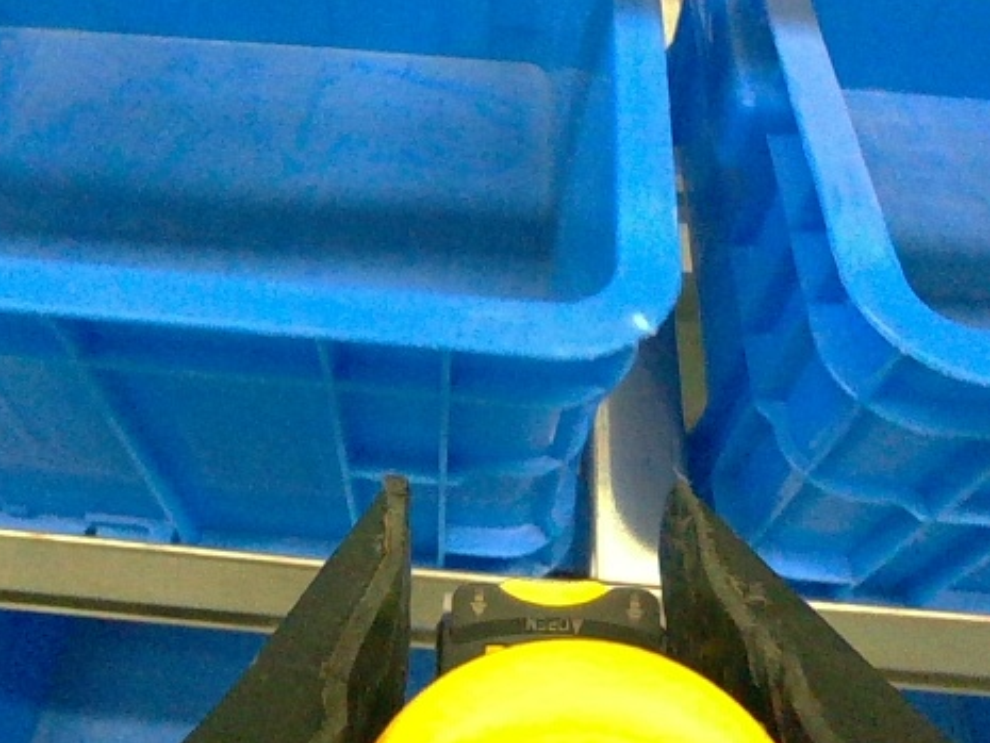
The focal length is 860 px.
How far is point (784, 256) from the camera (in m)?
0.25
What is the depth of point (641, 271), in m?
0.20
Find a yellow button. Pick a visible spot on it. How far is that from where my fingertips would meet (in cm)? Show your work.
Where the fingertips would meet: pixel (537, 512), depth ≈ 10.1 cm
Yellow button: pixel (571, 739), depth ≈ 6.6 cm
Ahead = object depth - fingertip depth = 6.6 - 10.1 = -3.5 cm
Right of the fingertips ≈ 0.0 cm
Down from the fingertips ≈ 1.0 cm
Distance = √(ahead² + right² + down²) = √((-3.5)² + 0.0² + 1.0²) = 3.6 cm
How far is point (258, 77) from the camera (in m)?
0.50
